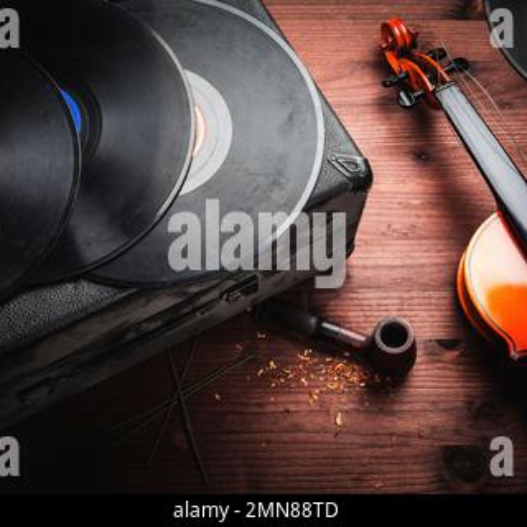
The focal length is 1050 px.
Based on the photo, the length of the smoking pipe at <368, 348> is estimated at 15.4 cm.
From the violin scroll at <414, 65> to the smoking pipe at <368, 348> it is 27.5 cm.
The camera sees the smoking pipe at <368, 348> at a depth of 98.2 cm.
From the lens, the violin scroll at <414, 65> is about 100.9 cm away.
